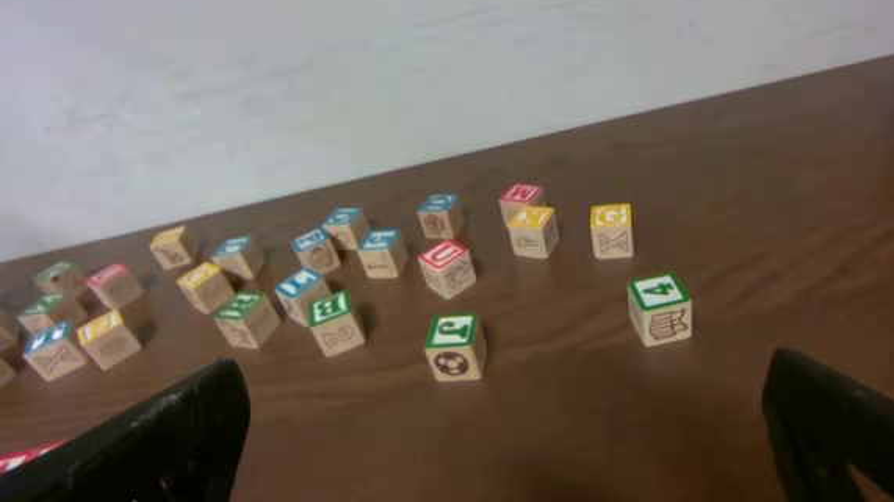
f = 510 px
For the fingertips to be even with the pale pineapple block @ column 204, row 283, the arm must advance 29.6 centimeters.
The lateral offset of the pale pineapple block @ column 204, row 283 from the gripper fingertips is 25.1 centimeters left.
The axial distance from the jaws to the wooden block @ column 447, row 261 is 26.3 centimeters.
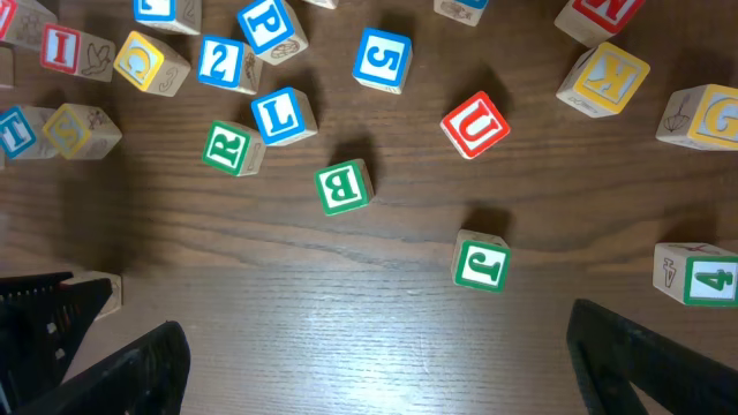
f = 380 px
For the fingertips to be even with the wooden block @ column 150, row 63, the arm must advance 19.2 centimeters.
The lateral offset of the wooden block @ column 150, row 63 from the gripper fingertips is 14.5 centimeters left.
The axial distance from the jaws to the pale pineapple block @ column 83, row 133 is 18.8 centimeters.
